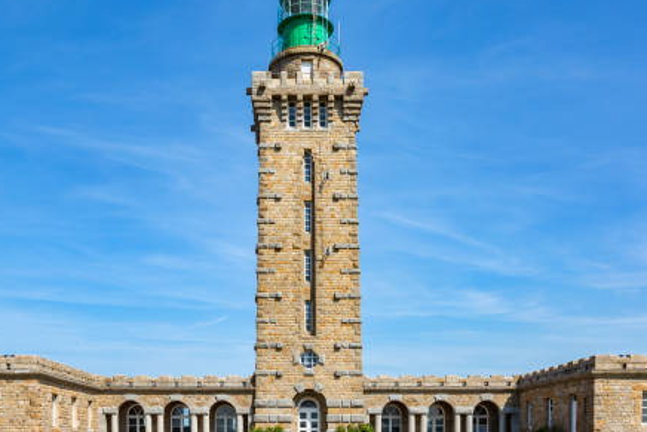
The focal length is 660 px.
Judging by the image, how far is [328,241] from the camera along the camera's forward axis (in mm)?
37646

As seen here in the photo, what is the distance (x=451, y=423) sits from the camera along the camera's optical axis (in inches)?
1571

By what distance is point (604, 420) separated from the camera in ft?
93.8

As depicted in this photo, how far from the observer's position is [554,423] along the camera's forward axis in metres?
33.5

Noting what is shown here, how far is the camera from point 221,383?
3750 cm

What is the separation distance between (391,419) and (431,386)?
318 cm

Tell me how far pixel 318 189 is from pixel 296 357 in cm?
956

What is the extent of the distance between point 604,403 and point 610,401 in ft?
0.90

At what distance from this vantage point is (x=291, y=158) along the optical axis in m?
38.5

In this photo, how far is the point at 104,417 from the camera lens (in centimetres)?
3784

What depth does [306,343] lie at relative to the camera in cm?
3642

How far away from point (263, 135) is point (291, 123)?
74.1 inches

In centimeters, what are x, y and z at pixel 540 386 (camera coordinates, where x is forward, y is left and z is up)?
(3572, -1143, -899)

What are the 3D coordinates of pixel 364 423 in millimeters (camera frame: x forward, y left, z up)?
(35751, -2152, -11147)

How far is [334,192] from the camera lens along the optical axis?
3820 cm

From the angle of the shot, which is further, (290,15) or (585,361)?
(290,15)

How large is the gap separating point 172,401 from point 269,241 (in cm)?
1108

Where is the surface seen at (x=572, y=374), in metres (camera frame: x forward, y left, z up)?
(31.08, -11.35, -7.26)

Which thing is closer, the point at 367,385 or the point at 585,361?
the point at 585,361

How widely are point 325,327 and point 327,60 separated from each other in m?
16.1

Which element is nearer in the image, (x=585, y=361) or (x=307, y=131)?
(x=585, y=361)
